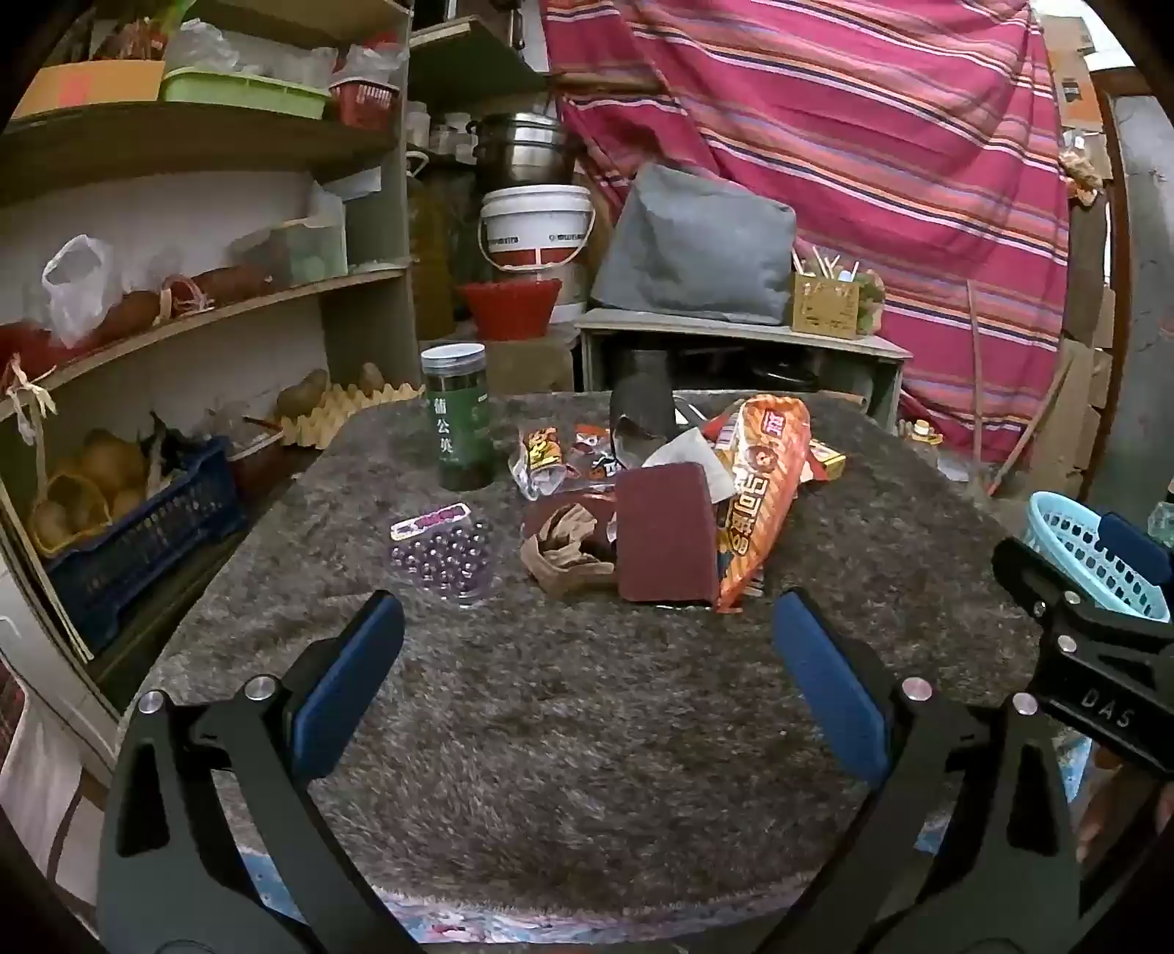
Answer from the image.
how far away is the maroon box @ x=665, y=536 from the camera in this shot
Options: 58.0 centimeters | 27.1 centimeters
27.1 centimeters
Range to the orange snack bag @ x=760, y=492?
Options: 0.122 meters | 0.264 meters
0.264 meters
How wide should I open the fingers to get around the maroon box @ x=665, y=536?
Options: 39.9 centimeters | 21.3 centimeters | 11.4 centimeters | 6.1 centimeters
6.1 centimeters
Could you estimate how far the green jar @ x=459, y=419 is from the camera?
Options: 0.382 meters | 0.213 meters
0.382 meters
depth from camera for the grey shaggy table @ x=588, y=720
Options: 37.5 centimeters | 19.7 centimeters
19.7 centimeters
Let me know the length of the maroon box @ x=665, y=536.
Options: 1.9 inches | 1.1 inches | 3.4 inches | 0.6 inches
3.4 inches
